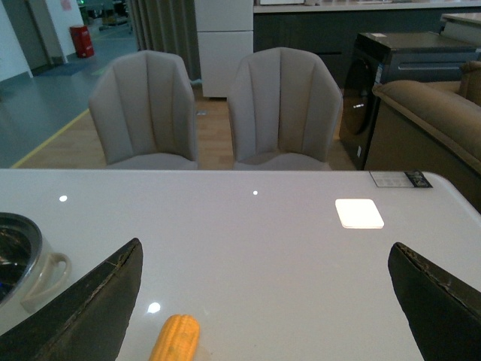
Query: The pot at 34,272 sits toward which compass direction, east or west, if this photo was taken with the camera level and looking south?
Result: East
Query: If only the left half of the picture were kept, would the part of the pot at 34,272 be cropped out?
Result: No
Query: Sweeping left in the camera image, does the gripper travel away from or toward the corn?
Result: Toward
